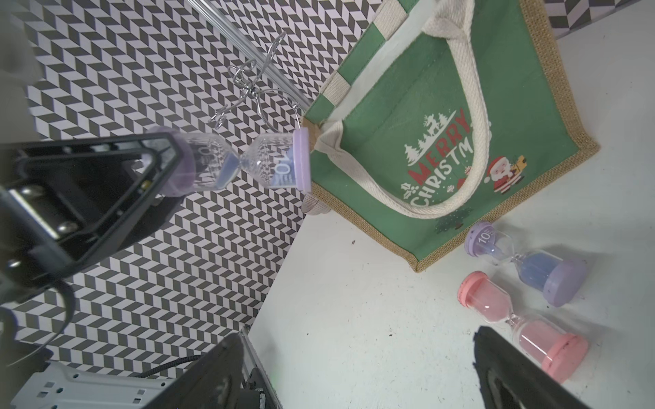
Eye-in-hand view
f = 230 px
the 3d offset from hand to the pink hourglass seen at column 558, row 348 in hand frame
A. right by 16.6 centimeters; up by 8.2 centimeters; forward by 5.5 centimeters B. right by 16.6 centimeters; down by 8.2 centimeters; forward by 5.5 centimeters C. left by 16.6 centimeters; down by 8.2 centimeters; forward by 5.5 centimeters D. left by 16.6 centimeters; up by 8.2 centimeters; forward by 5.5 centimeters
B
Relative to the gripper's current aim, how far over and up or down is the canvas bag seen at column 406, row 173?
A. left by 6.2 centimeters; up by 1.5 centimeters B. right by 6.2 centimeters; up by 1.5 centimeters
B
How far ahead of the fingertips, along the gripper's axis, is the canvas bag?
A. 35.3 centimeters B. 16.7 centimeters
B
